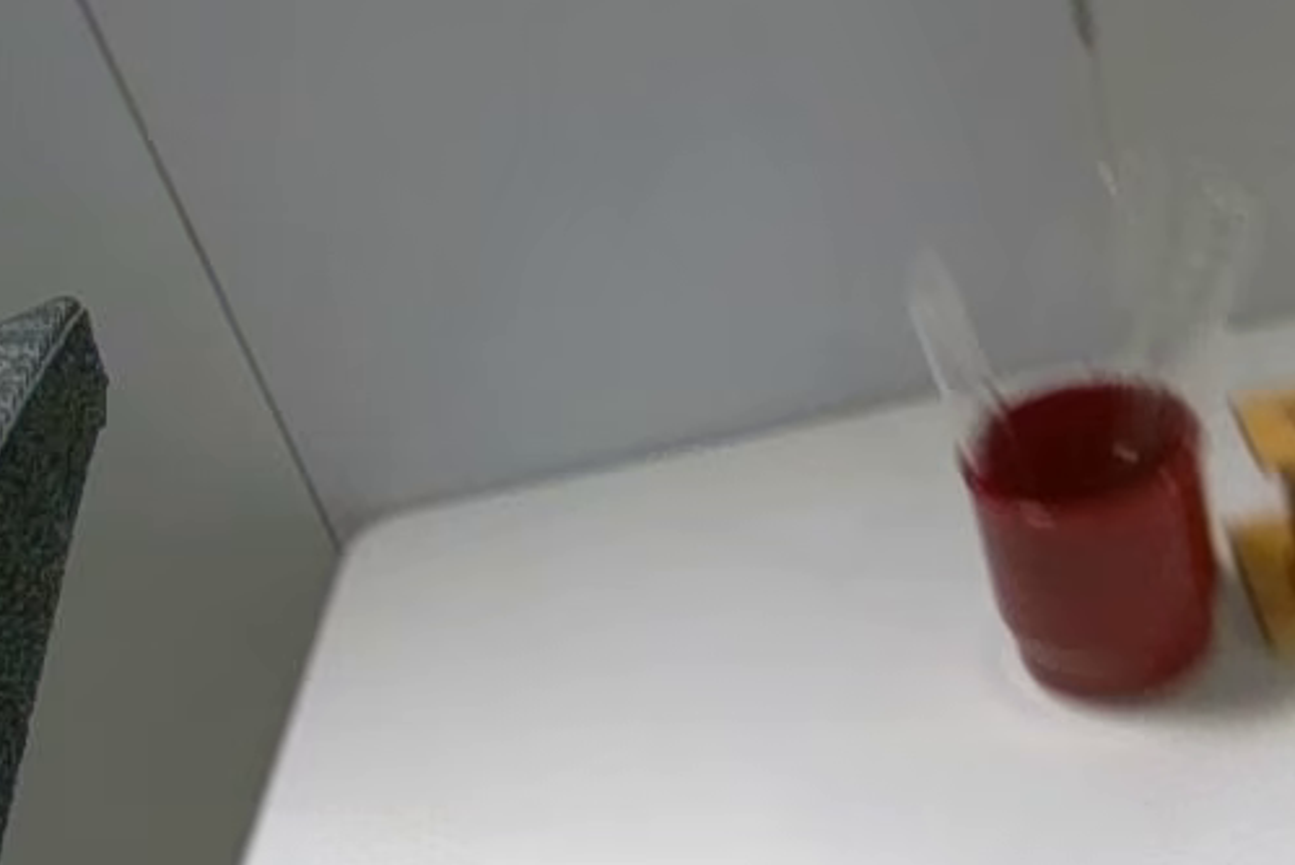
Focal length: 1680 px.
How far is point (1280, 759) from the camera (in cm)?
53.0
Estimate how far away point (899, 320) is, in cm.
77.2
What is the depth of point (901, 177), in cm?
73.3
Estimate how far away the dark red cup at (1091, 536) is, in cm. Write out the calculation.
Actual size ≈ 11.0 cm
Edges: (1072, 383), (1112, 698)
Size in the image = √((1112 - 1072)² + (698 - 383)²) = 318 px
Depth = focal length × actual size / size in the image = 1680 × 11.0 / 318 = 58.1 cm
